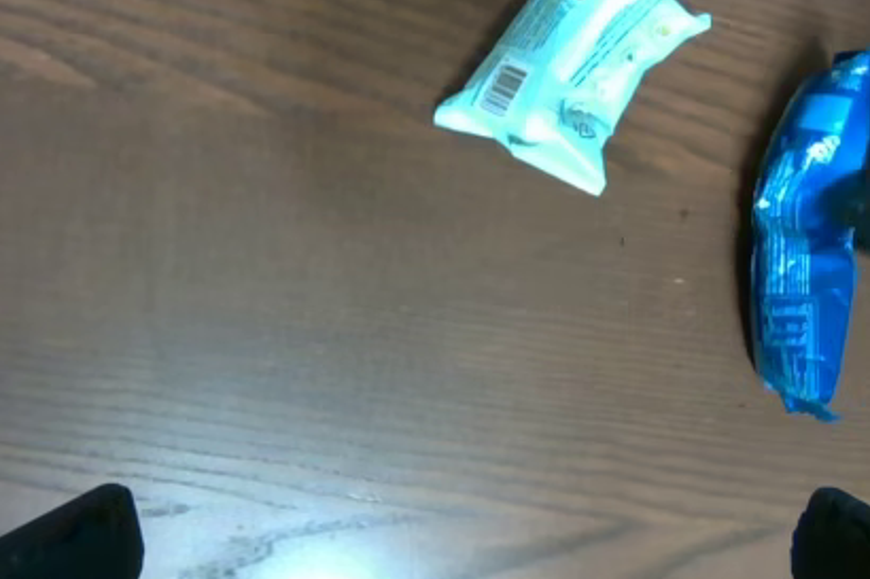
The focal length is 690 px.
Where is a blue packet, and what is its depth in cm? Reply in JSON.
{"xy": [824, 134], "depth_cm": 33.7}
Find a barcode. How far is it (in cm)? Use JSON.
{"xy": [512, 75], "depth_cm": 31.1}
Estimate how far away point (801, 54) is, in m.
0.378
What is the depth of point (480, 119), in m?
0.317
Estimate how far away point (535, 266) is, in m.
0.344
